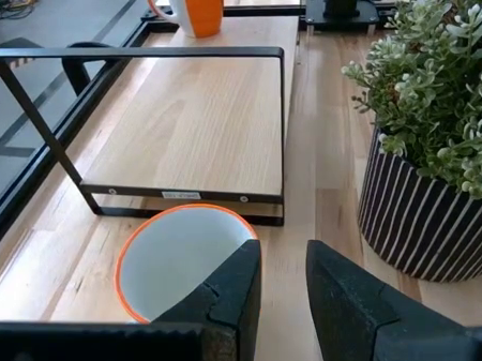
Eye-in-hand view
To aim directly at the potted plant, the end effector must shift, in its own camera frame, up.
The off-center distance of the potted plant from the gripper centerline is 4.3 inches to the right.
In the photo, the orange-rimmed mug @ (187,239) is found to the left of the gripper.
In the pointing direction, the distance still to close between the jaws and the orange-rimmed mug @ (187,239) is 4.7 inches.
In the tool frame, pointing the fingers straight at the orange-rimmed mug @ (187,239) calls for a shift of 2.3 inches to the left and 2.2 inches down.
